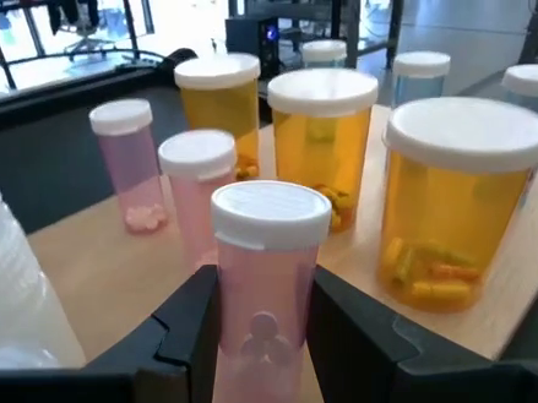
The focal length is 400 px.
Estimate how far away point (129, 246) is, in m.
0.206
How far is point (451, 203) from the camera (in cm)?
12.7
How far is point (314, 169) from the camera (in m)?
0.177
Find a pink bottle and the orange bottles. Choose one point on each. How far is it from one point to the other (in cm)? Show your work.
Pink bottle: pixel (265, 276), depth: about 8.6 cm
Orange bottles: pixel (449, 201), depth: about 12.7 cm
Gap across the image: about 6.4 cm
Depth gap = 12.7 - 8.6 = 4.1 cm
Total distance = sqrt(gap across the image^2 + depth gap^2) = sqrt(6.4^2 + 4.1^2) = 7.6 cm
